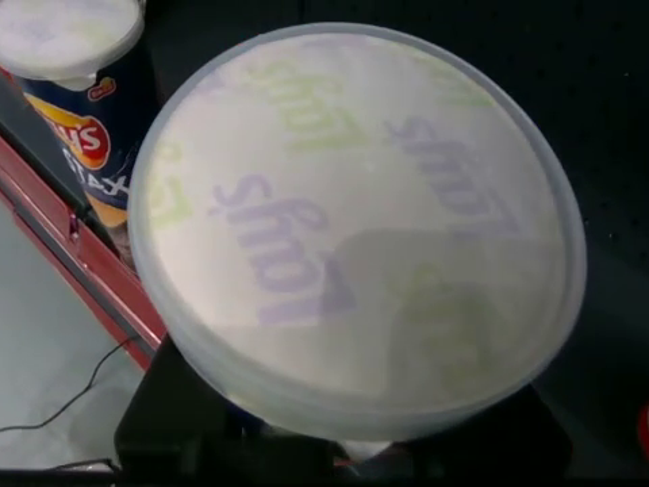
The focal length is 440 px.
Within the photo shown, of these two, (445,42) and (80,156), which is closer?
(80,156)

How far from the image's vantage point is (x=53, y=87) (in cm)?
18.2

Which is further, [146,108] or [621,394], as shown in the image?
[621,394]

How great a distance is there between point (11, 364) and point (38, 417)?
6.76 inches

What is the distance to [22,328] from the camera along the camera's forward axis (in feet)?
3.832

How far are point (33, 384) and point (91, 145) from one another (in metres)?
1.197

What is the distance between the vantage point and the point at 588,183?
1.249ft

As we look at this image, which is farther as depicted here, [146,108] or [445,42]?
[445,42]

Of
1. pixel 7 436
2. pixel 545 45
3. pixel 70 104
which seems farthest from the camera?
pixel 7 436

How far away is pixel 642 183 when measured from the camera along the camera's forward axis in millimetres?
354

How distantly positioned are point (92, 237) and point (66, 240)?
5.0 centimetres

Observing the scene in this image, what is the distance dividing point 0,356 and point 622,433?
1372mm

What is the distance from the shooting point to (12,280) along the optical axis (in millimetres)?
1219

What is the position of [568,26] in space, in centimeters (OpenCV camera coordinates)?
(16.4, -14.7, 31.7)

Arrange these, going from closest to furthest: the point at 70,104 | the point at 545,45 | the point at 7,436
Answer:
1. the point at 70,104
2. the point at 545,45
3. the point at 7,436

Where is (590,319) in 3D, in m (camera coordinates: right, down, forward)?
(0.207, 0.060, 0.371)

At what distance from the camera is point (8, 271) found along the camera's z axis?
1231mm

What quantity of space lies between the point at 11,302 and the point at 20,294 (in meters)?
0.033

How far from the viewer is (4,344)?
3.762ft

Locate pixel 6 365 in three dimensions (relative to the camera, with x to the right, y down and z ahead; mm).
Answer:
(-871, 336, 1124)

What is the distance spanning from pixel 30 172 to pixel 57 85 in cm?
27.4

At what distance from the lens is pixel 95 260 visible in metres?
0.381

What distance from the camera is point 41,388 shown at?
1.110 metres
